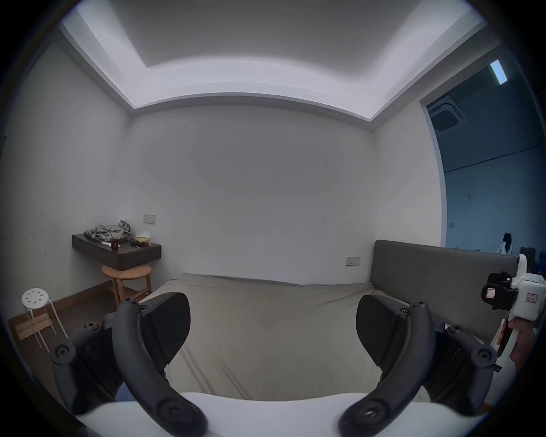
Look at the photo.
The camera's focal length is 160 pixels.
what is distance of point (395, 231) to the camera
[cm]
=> I'd say 129.1 centimetres.
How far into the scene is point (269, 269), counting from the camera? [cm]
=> The camera is 147.4 centimetres from point (269, 269).
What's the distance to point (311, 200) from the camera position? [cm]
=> The depth is 152.8 centimetres.
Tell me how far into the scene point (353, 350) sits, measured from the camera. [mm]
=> It's about 539 millimetres away.
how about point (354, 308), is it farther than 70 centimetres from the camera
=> yes
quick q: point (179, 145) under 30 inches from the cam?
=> no
